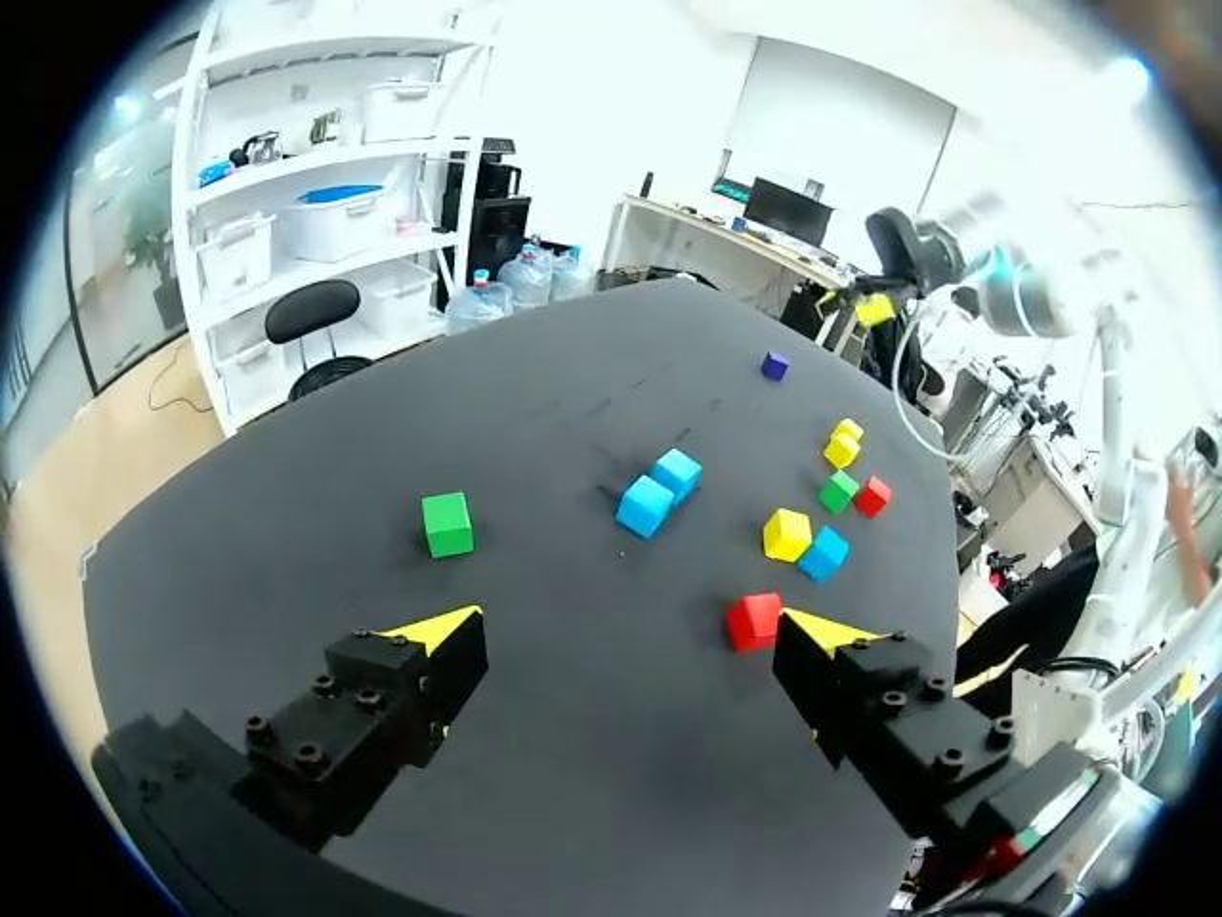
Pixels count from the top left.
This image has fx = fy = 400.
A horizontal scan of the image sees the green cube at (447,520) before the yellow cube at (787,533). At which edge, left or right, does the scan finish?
right

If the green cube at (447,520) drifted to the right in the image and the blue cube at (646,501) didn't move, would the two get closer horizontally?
yes

